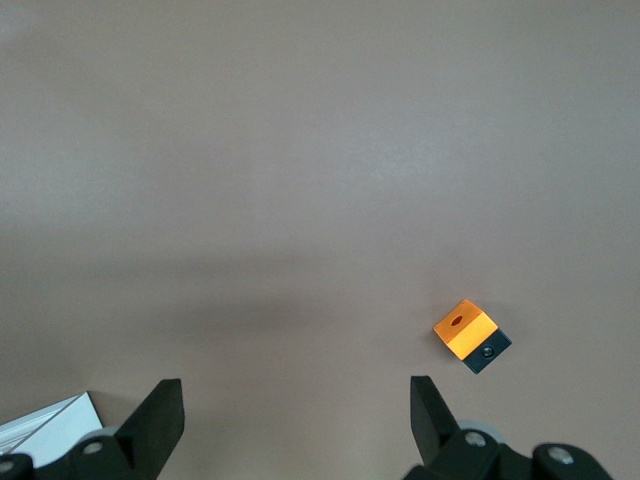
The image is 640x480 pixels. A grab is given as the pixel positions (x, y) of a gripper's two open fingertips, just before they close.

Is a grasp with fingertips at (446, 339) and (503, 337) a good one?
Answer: No

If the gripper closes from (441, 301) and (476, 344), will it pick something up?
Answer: No

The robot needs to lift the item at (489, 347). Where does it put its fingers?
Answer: [[450, 356], [495, 315]]

